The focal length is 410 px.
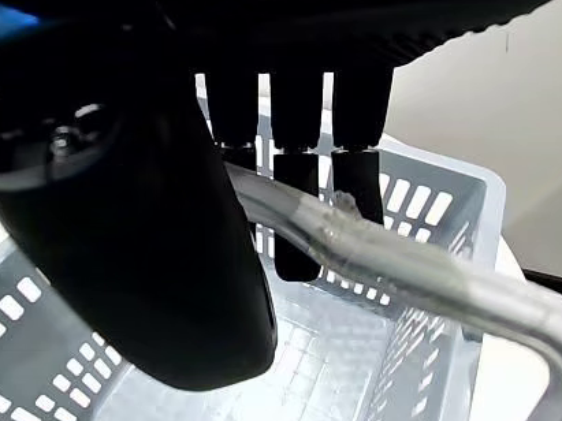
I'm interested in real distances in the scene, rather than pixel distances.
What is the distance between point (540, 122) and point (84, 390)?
731 mm

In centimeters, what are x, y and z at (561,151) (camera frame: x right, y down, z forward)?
(46.7, -10.0, 70.8)

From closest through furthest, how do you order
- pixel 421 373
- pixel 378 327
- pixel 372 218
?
pixel 372 218
pixel 421 373
pixel 378 327

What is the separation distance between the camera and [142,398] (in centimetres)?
33.0

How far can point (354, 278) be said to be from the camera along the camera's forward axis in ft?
0.267

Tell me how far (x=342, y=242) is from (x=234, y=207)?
0.077 ft

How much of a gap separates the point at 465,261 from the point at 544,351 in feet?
0.089

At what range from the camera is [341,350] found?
365 millimetres

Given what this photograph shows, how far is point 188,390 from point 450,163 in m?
0.263

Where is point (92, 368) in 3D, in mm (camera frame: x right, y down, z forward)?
(-140, 117, 304)

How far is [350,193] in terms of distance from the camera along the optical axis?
0.134 metres

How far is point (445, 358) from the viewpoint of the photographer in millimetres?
206

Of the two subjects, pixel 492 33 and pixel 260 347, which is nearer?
pixel 260 347

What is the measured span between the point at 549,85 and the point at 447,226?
1.555ft

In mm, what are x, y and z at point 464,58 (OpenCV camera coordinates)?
(277, -232, 634)

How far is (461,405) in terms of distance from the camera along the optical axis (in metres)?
0.185

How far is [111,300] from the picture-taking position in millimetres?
63

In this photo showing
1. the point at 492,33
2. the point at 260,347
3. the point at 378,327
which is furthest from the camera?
the point at 492,33

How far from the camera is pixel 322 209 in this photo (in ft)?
0.285

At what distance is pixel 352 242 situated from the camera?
81mm

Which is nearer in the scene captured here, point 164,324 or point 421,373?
point 164,324

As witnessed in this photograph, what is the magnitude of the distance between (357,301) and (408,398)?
6.21 inches

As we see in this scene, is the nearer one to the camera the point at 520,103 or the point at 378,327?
the point at 378,327
